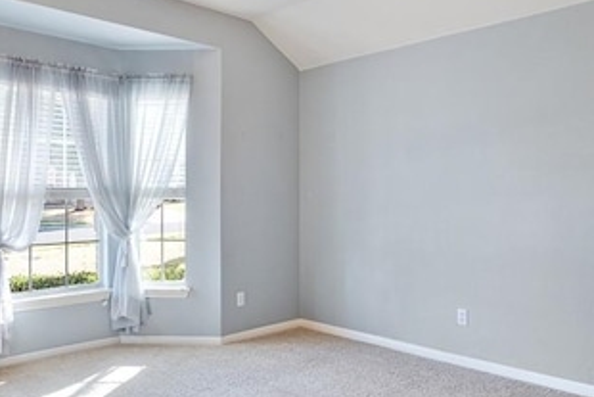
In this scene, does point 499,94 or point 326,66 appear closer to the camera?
point 499,94

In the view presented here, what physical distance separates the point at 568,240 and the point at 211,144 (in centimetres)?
266

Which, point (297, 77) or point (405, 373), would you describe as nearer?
point (405, 373)

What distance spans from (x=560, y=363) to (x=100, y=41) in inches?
158

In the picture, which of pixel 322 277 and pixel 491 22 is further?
pixel 322 277

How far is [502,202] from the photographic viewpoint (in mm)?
4002

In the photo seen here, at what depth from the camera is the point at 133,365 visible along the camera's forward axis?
12.9ft

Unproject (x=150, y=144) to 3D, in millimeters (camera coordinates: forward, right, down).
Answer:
(4482, -1219, -444)

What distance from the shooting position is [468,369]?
409 cm

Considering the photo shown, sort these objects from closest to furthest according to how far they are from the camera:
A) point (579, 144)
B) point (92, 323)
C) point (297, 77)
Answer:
point (579, 144) → point (92, 323) → point (297, 77)

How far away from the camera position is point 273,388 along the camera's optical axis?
358 cm

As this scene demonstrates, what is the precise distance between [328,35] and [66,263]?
2.84 m

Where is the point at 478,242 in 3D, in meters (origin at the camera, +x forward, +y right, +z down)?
(4.13, 1.27, 0.31)

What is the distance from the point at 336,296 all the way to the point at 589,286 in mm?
1991

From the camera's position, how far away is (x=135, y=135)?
448 centimetres

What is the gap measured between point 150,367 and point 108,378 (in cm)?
35

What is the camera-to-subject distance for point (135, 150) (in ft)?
14.6

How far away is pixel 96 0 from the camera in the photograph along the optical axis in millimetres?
3736

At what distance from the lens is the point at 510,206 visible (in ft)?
13.0

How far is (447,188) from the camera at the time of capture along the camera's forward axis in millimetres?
4277

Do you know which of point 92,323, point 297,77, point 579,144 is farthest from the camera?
point 297,77

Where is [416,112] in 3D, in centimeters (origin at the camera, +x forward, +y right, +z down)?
(443, 91, -67)

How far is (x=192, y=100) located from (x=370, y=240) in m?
1.89
